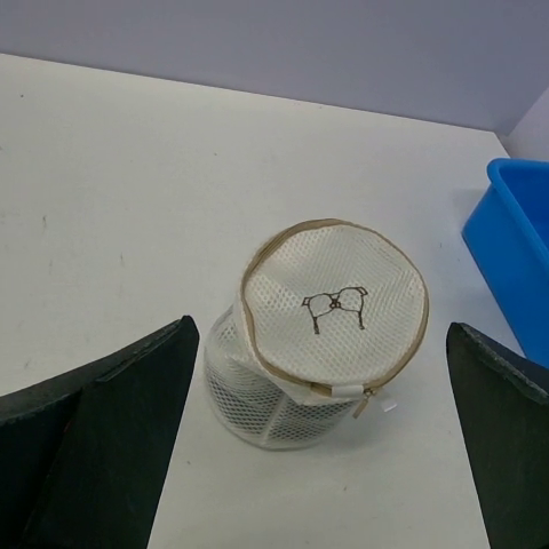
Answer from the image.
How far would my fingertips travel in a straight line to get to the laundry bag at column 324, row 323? around 21.3 centimeters
